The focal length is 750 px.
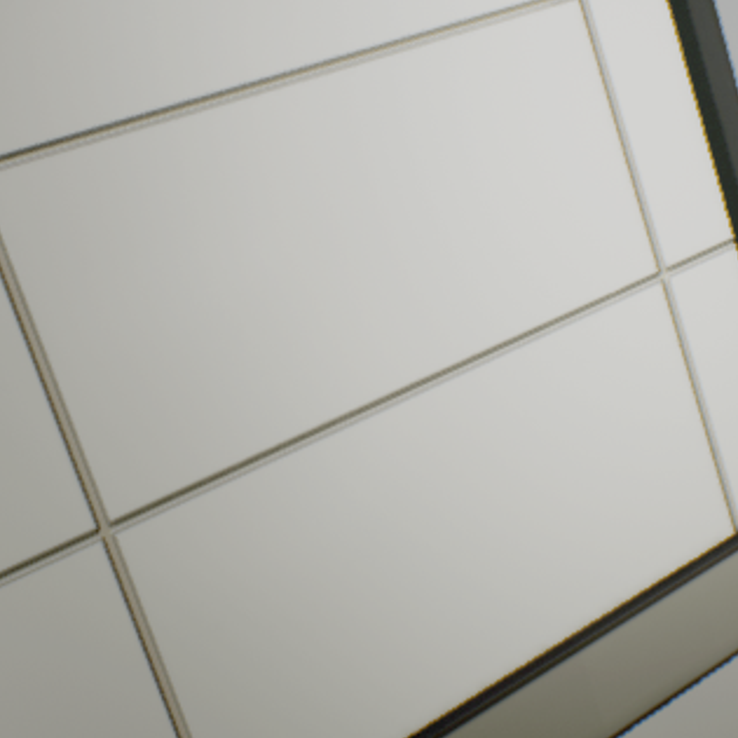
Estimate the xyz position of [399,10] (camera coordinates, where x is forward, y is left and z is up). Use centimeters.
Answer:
(109, -4, 55)

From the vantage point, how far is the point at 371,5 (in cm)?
107

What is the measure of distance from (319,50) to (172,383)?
1.72ft

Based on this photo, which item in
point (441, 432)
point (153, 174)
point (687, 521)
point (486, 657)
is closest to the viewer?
point (153, 174)

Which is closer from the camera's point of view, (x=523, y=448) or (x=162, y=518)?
(x=162, y=518)

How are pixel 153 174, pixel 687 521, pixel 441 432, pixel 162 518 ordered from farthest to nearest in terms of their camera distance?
pixel 687 521 > pixel 441 432 > pixel 162 518 > pixel 153 174

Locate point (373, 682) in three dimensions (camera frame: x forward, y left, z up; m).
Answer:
(1.20, 0.00, -0.46)

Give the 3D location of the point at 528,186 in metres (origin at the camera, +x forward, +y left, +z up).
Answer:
(1.22, -0.25, 0.30)

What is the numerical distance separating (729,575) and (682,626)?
4.9 inches

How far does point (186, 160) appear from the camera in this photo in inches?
38.7

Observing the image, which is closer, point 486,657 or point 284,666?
point 284,666

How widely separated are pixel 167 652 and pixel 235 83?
79cm

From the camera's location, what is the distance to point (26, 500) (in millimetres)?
950

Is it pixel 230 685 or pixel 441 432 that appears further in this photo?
pixel 441 432

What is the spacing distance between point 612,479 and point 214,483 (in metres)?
0.69

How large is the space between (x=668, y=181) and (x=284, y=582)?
3.04ft

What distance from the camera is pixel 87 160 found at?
926 mm

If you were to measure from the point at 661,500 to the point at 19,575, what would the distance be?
3.42ft

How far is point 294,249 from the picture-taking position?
1064 millimetres

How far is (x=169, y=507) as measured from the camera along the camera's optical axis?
1.03 m

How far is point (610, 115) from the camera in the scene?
128 centimetres

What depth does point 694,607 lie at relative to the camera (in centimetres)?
138

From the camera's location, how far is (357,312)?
112 centimetres
